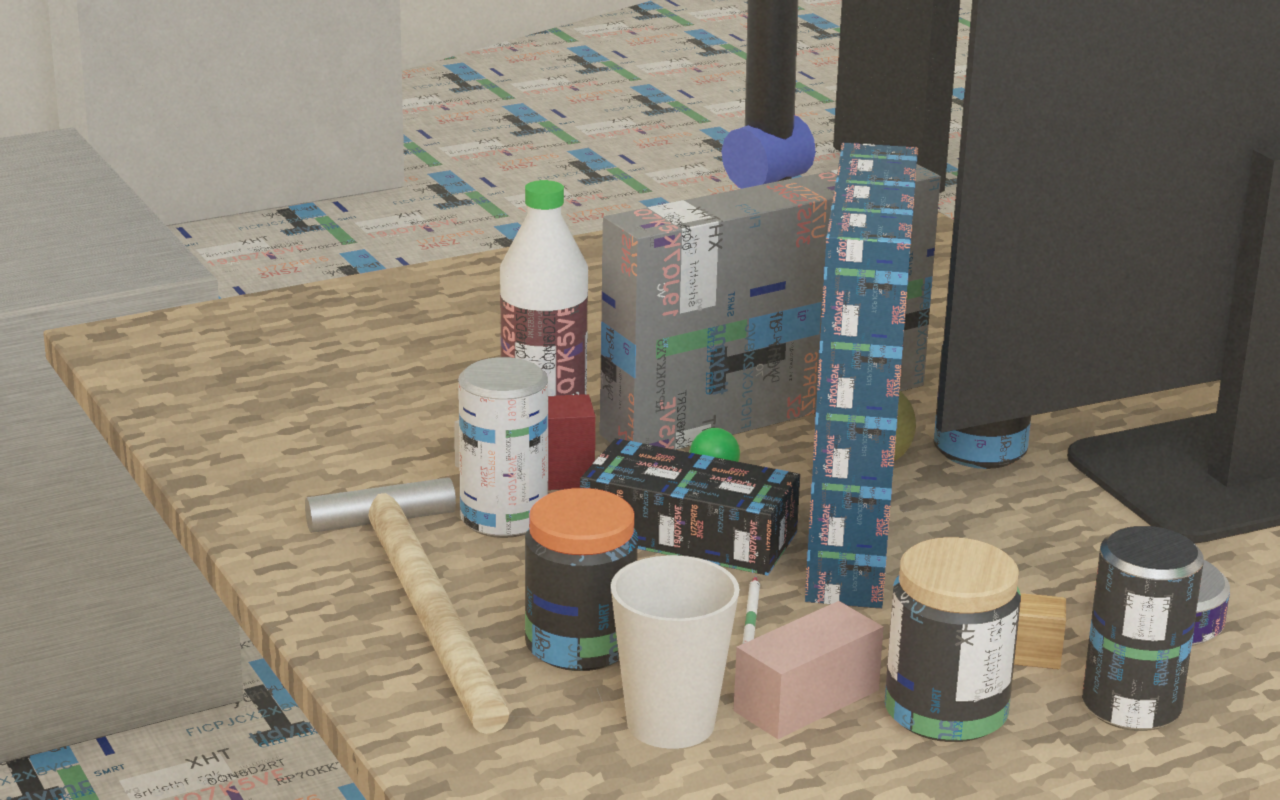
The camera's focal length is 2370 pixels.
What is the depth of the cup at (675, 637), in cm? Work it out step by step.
Physical span ≈ 12.3 cm
Opposite edges: (675, 556), (675, 747)
Span in the image = 747 - 556 = 191 px
Distance = focal length × physical span / span in the image = 2370 × 12.3 / 191 = 152.6 cm
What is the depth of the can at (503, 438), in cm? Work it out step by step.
Physical span ≈ 13.4 cm
Opposite edges: (503, 357), (503, 537)
Span in the image = 537 - 357 = 180 px
Distance = focal length × physical span / span in the image = 2370 × 13.4 / 180 = 176.4 cm
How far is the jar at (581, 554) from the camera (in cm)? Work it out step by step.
Physical span ≈ 12.3 cm
Opposite edges: (581, 488), (581, 670)
Span in the image = 670 - 488 = 182 px
Distance = focal length × physical span / span in the image = 2370 × 12.3 / 182 = 160.2 cm
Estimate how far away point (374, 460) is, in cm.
187.9
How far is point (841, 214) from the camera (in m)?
1.609
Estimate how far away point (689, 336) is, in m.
1.868
